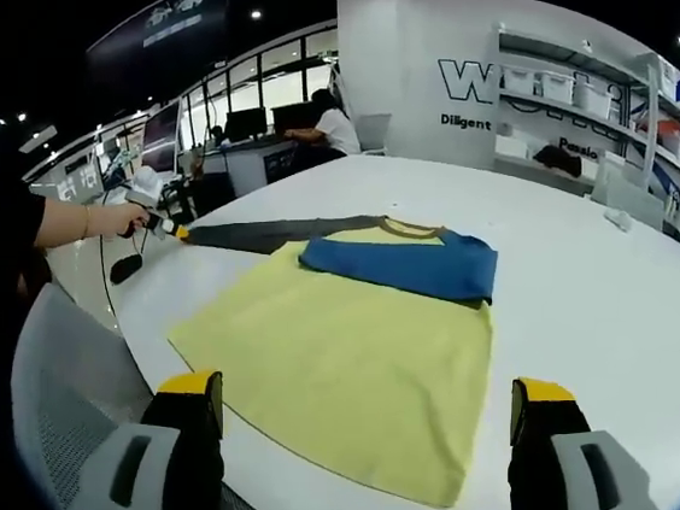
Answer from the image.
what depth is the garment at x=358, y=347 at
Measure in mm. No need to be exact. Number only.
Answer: 254
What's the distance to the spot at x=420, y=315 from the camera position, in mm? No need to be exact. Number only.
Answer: 279
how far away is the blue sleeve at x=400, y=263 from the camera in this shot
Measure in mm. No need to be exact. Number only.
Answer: 374
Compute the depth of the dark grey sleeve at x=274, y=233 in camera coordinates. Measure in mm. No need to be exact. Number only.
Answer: 540
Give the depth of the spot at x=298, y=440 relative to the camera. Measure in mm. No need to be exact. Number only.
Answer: 172
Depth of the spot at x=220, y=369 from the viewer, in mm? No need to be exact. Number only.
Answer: 244
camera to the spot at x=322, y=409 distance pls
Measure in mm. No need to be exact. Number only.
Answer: 198
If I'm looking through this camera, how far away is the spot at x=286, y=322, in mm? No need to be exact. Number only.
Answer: 300
